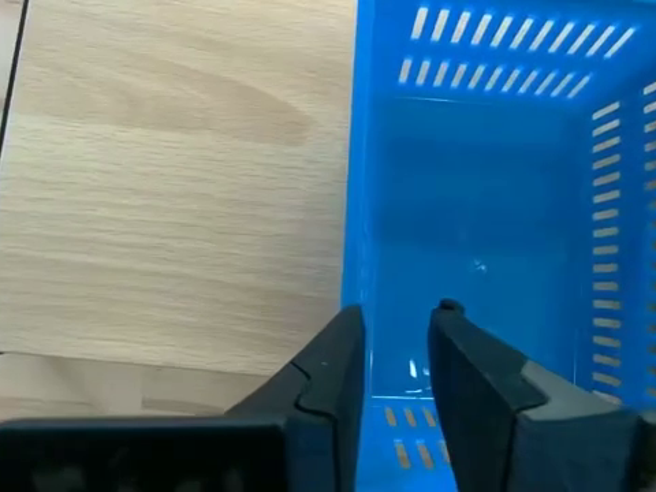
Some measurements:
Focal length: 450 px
How far would the fingers have to move in a straight line to touch the blue basket located at <511, 260> in inches? No need to be exact.
Answer: approximately 4 in
